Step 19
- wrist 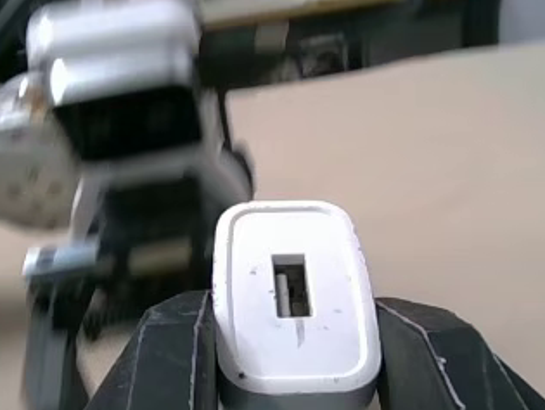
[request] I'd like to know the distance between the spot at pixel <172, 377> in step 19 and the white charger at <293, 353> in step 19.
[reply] About 2.3 cm, straight-line.
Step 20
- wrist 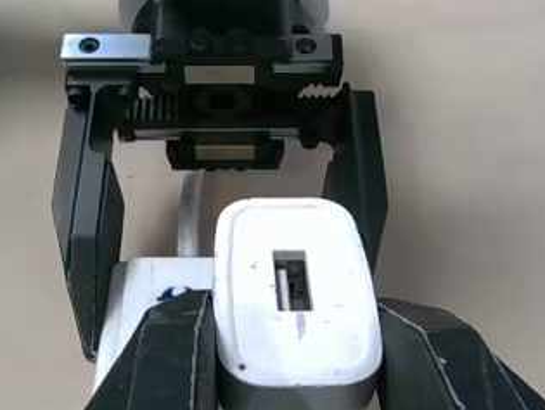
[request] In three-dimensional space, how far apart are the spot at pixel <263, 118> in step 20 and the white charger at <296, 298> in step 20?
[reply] Approximately 11.4 cm.
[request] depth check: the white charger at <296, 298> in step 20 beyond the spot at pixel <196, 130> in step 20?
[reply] no
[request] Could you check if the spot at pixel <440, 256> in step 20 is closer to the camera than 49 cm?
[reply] yes
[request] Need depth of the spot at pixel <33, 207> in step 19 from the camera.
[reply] Around 28.3 cm.
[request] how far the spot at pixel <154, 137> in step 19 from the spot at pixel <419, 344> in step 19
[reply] Just about 13.6 cm.
